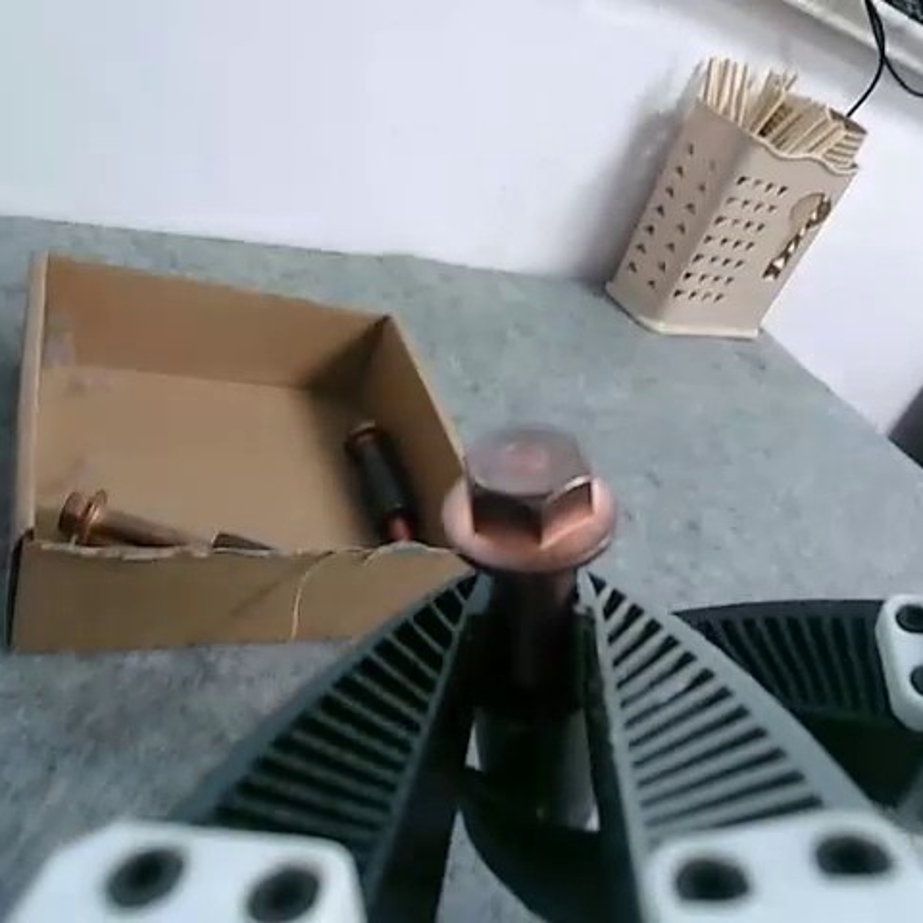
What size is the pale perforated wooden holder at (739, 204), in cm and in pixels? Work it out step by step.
Physical size ≈ 15.4 cm
Opposite edges: (682, 334), (770, 146)
Apparent size = √((770 − 682)² + (334 − 146)²) = 208 px
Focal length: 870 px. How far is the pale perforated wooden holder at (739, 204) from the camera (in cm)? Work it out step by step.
Depth = focal length × physical size / apparent size = 870 × 15.4 / 208 = 64.4 cm
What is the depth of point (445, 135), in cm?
57.3
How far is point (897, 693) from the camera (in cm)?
12.1
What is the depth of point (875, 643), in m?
0.129
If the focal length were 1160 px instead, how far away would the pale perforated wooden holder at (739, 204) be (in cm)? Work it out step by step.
Depth = focal length × physical size / apparent size = 1160 × 15.4 / 208 = 85.9 cm
